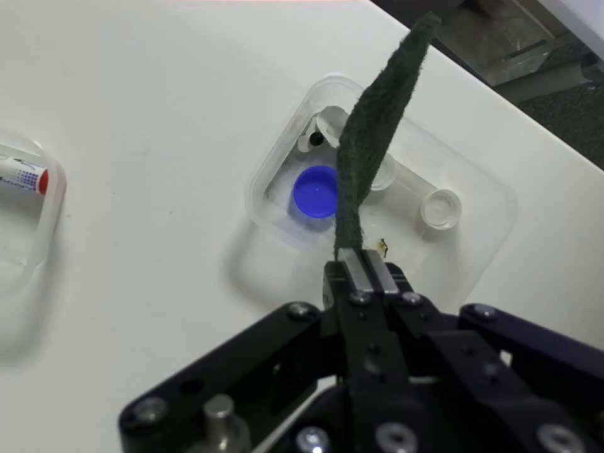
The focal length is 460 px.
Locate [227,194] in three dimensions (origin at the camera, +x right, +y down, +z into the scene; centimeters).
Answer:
(-5.6, -2.4, 34.2)

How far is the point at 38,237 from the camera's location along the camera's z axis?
327 millimetres

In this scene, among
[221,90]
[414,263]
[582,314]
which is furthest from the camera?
[582,314]

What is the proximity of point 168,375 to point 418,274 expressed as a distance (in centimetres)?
21.2

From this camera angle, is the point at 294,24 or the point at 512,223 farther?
the point at 512,223

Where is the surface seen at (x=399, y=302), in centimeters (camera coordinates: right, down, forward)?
(2.7, 2.1, 13.1)

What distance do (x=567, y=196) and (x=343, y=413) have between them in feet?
1.182

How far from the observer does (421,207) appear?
0.357 metres

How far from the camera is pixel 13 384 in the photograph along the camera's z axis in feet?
1.108

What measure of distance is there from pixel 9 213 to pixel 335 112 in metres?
0.247

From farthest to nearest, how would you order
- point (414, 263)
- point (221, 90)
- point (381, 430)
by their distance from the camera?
point (414, 263), point (221, 90), point (381, 430)

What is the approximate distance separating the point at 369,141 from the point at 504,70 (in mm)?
952

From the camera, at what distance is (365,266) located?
0.507 feet

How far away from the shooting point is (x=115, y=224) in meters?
0.334

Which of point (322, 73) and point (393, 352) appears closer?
point (393, 352)

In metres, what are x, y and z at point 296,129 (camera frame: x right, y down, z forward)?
(-0.005, -0.072, 0.343)

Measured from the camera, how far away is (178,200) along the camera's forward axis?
1.109 ft

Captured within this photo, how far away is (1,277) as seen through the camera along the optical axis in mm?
327

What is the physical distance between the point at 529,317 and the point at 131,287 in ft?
1.051

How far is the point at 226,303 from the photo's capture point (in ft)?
1.156

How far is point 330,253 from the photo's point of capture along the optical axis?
1.176 feet

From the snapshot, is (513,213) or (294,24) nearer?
(294,24)

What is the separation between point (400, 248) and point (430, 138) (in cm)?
8.7
